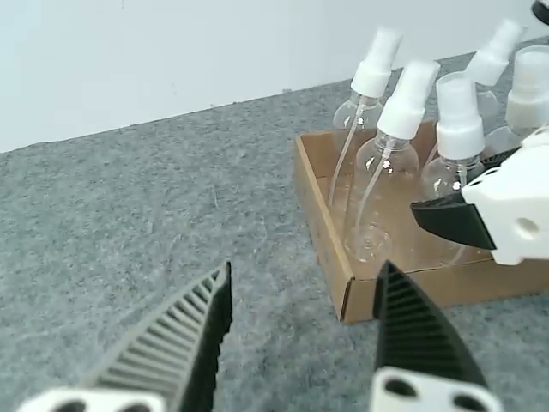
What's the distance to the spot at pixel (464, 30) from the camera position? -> 638 millimeters.
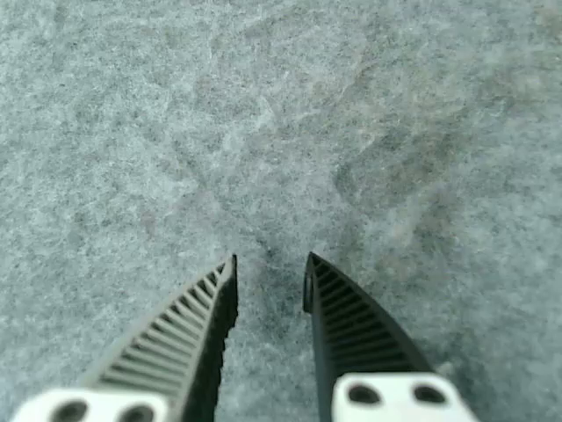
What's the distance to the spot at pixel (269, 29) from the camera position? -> 179 millimeters.
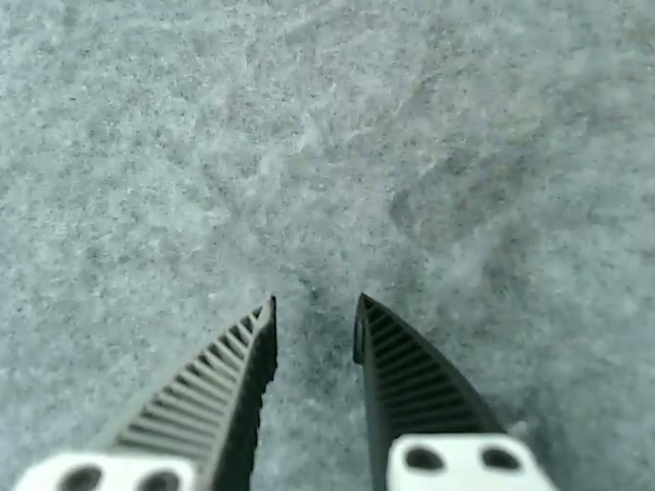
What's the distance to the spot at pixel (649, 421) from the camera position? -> 131 millimeters.
